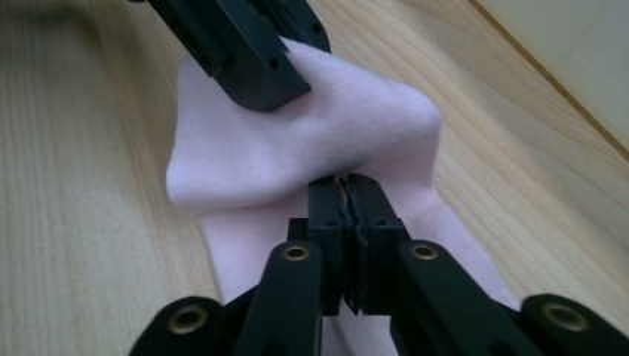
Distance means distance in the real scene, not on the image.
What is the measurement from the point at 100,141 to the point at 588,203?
7.62 inches

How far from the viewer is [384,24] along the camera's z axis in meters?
0.173

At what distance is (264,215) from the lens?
101 mm

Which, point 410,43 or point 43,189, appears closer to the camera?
point 43,189

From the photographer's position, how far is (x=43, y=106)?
134 millimetres

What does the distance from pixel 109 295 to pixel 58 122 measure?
78mm

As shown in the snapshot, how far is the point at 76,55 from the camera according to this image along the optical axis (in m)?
0.150

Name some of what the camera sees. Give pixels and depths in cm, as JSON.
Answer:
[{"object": "pink sock", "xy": [297, 140], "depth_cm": 8.2}]

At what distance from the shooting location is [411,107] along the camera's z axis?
0.079m

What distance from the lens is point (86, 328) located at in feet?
0.311

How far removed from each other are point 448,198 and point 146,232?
110mm

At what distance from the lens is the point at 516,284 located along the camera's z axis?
108 millimetres

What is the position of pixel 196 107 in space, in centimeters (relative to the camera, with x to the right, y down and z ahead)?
(-3.6, -2.1, 9.8)

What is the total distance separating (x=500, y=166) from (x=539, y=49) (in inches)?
2.80

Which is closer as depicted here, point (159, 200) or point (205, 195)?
point (205, 195)

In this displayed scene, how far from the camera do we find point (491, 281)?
0.097 metres

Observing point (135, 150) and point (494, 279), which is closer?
point (494, 279)

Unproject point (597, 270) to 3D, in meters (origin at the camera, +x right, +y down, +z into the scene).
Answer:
(0.099, 0.032, 0.112)
